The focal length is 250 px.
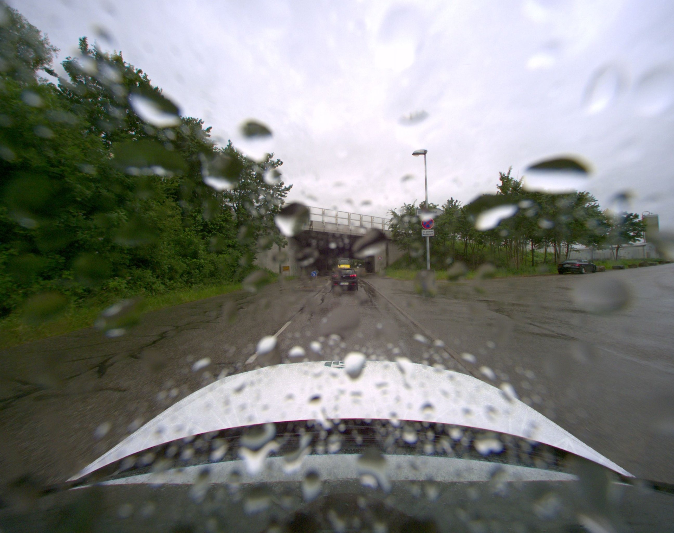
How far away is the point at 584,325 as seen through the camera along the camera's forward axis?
5.92 metres

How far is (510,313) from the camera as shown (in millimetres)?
7510

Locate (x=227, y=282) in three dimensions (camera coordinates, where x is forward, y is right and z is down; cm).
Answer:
(1742, -791, 117)

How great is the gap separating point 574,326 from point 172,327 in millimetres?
10042

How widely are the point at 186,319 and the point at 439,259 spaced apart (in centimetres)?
4287

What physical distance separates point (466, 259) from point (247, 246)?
38.6 meters

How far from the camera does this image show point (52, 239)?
7775 mm

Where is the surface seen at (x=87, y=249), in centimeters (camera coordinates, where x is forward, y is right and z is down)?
(807, -814, -49)

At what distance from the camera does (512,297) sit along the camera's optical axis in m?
10.8

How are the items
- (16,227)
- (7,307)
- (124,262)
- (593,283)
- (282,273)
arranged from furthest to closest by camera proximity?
(282,273)
(593,283)
(124,262)
(16,227)
(7,307)

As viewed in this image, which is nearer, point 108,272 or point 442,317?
point 442,317

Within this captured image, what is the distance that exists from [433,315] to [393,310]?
1373 millimetres

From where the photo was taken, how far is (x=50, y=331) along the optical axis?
5981 millimetres

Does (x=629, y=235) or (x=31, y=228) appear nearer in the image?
(x=31, y=228)

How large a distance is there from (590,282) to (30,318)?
2302cm

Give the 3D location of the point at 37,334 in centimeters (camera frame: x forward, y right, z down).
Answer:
(576, -694, 157)

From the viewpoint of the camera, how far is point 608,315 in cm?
698

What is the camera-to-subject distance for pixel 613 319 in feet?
21.0

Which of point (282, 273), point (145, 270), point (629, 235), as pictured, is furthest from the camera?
point (629, 235)

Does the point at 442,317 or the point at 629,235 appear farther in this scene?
the point at 629,235

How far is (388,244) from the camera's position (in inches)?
1940

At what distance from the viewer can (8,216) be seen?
284 inches

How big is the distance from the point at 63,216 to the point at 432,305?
1229 cm
